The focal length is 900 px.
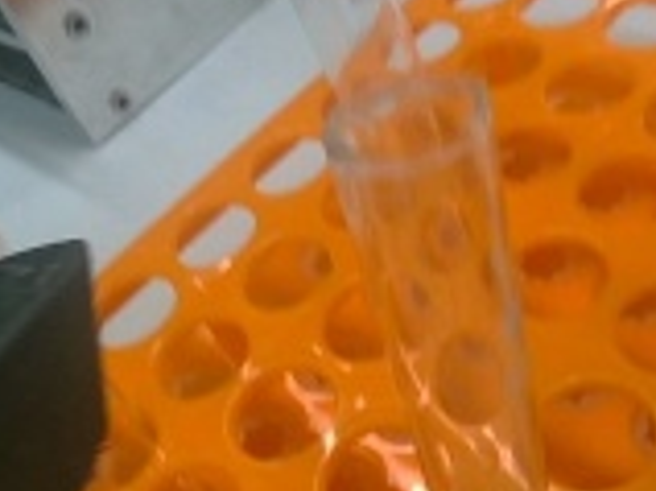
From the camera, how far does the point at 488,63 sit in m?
0.199

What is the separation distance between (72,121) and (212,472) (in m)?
0.193

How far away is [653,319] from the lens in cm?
13.9

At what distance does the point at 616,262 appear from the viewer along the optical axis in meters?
0.146

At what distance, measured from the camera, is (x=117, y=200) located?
28.7 centimetres

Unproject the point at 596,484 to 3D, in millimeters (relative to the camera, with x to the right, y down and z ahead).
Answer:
(38, 34, 123)

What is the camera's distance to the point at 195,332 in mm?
167

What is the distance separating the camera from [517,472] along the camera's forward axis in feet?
0.335

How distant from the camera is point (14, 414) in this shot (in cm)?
7.6

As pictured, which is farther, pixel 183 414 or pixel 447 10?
pixel 447 10

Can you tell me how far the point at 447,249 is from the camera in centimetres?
8.3

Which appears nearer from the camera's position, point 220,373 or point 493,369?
point 493,369

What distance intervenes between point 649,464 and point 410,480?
0.114 feet

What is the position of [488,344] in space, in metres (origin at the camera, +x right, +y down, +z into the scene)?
(0.017, 0.010, 0.091)

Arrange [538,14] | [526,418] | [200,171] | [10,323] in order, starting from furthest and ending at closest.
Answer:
[200,171], [538,14], [526,418], [10,323]

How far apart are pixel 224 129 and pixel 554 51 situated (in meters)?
0.134

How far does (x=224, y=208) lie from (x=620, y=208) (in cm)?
7.9
